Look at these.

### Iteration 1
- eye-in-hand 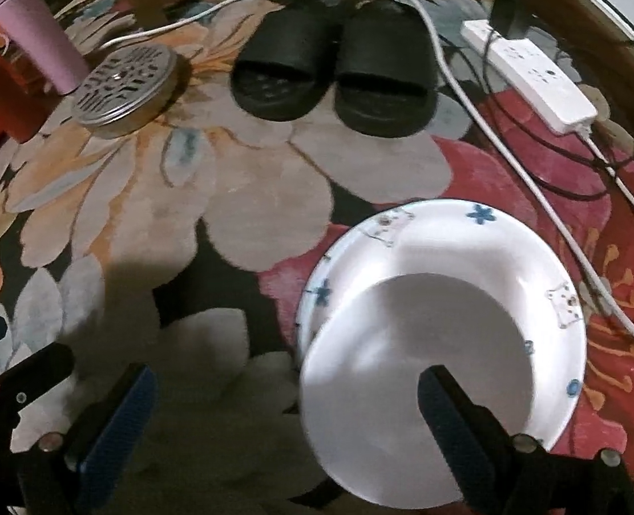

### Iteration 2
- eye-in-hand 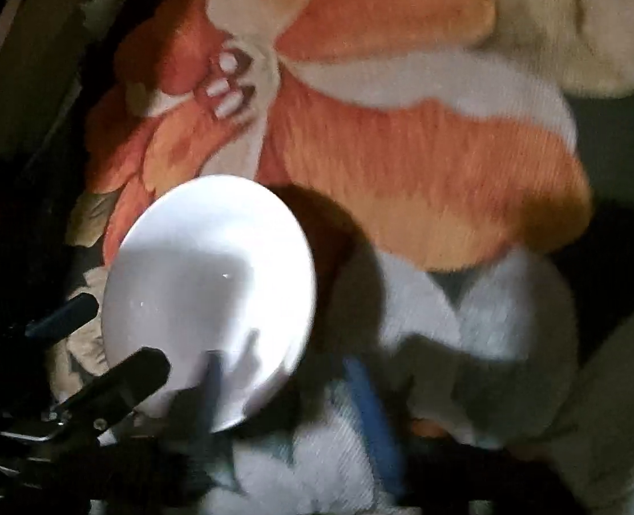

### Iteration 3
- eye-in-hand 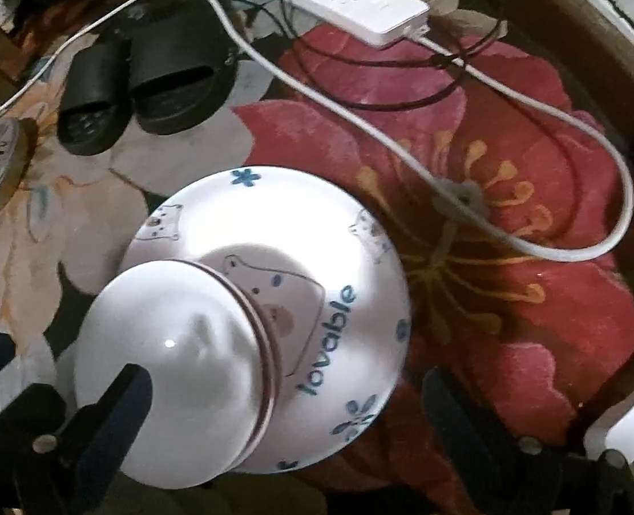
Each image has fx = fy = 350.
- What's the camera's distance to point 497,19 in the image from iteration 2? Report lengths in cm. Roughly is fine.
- approx. 14 centimeters
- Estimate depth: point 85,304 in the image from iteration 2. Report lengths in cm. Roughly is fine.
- approx. 19 centimeters
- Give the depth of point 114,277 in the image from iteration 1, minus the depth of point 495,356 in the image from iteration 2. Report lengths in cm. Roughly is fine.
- 14 centimeters
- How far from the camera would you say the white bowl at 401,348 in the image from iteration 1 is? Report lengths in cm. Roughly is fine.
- approx. 17 centimeters
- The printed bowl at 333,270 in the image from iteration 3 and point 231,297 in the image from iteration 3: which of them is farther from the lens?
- the printed bowl at 333,270 in the image from iteration 3
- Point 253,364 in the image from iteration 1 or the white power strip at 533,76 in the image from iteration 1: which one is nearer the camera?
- point 253,364 in the image from iteration 1
